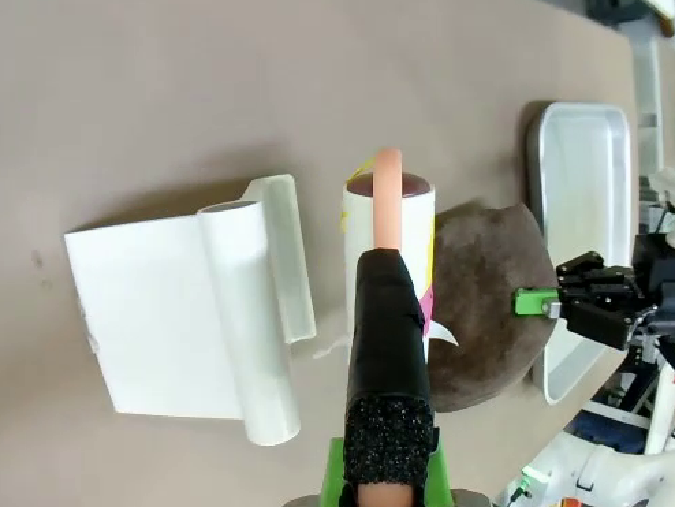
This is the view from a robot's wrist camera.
Q: Starting at the white roll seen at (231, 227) in the picture, would you move down or up to reach the black foam handle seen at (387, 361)?
A: down
Q: State which way the white roll must move sideways for it to be horizontally centred in the photo.
A: right
Q: With an aperture of 0.05 m, is the gripper wide enough for the white roll?
A: yes
Q: in terms of distance from the camera, is the black foam handle farther or closer than the white roll?
A: closer
Q: Using the white roll as the anchor, say whether the black foam handle is right or left of it in the image.
A: right
